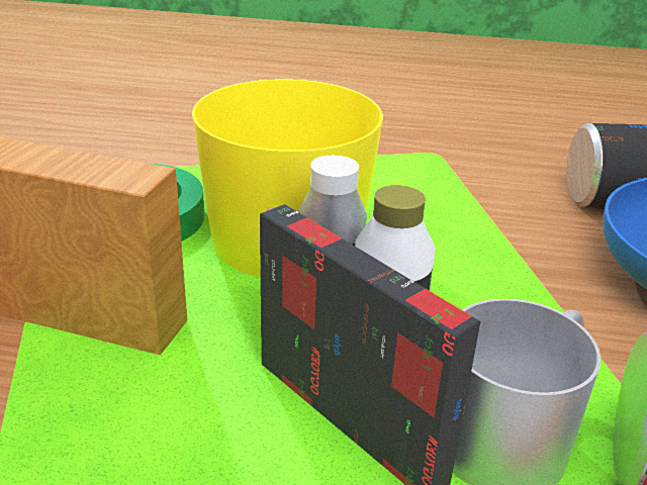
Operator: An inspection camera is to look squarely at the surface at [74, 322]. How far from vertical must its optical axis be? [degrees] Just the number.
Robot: 90
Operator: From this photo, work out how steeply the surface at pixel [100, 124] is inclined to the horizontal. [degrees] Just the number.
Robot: 0
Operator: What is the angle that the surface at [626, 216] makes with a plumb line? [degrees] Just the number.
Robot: 38
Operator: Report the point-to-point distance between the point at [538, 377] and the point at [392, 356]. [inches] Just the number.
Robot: 4.5
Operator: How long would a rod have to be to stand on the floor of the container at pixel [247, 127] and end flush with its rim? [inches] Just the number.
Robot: 4.1
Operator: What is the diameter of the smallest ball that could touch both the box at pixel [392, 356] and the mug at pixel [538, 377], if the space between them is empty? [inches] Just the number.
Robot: 0.3
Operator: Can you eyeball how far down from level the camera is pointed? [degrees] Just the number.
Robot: 32
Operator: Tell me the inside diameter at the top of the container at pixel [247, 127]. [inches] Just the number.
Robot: 5.4
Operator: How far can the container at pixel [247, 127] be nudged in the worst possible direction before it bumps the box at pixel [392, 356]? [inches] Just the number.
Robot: 2.9
